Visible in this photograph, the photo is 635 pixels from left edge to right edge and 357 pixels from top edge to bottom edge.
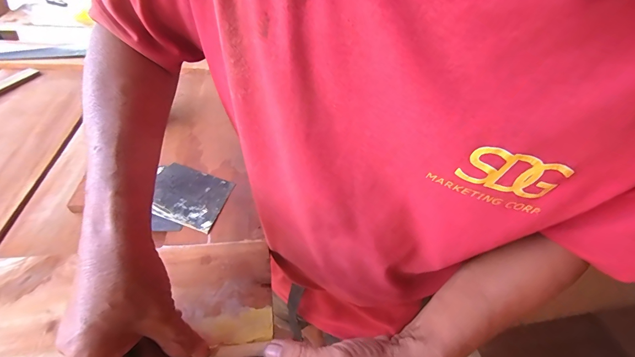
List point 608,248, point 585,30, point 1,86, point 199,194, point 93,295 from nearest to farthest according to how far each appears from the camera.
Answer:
point 585,30
point 93,295
point 608,248
point 199,194
point 1,86

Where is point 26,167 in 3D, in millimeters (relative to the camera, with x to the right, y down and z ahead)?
(-413, -16, 446)

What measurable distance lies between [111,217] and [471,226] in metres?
0.293

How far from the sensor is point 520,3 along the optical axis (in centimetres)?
15.5

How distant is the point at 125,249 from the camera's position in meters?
0.240

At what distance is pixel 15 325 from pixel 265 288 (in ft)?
0.761

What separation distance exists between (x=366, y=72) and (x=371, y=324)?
40.0cm

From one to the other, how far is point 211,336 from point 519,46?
334mm

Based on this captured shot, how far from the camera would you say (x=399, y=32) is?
0.586ft

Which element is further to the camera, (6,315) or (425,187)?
(6,315)

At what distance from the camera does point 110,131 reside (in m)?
0.276

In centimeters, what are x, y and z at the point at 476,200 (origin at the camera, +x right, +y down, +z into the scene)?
(12.3, 1.7, 24.4)

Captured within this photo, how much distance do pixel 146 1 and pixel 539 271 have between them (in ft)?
1.445

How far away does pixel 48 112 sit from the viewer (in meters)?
0.541

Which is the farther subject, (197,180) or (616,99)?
(197,180)

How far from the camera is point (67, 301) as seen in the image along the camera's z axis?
313mm

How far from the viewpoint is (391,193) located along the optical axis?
0.274 meters

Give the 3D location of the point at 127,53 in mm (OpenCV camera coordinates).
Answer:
(-179, -118, 296)

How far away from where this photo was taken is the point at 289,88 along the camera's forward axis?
0.746 ft

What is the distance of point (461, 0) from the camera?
0.531 ft

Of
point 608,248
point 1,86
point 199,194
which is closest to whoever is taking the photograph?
point 608,248

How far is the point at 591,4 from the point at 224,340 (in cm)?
35.7

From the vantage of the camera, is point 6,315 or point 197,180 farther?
point 197,180
